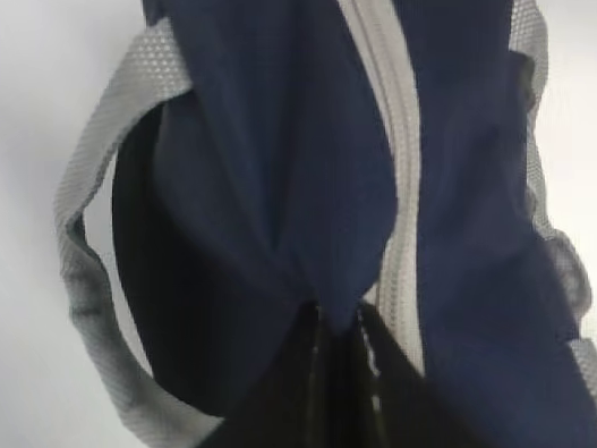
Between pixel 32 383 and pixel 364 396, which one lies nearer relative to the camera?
pixel 364 396

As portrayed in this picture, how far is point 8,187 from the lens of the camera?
382 mm

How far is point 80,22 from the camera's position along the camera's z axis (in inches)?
14.73

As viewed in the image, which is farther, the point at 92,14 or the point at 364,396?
the point at 92,14

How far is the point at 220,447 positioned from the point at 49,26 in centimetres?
37.5

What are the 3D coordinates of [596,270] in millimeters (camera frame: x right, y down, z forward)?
(212, 33, 394)

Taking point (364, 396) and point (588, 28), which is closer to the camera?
point (364, 396)

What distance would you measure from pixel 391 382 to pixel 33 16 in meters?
0.381

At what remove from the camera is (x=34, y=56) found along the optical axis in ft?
1.222

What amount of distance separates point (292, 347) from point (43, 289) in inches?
13.01

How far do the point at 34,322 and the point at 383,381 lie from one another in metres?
0.351

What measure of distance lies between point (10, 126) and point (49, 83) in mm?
40

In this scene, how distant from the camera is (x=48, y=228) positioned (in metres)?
0.383

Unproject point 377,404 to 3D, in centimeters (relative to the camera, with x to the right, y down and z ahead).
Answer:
(1.1, 2.5, 8.0)

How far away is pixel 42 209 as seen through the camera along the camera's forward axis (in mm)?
383

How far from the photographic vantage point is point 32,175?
1.255 feet

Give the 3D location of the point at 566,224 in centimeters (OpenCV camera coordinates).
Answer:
(19.1, 0.0, 39.3)

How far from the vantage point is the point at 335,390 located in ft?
0.332

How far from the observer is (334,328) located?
104mm

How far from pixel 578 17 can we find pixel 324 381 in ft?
1.296

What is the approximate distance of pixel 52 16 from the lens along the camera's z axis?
373 millimetres
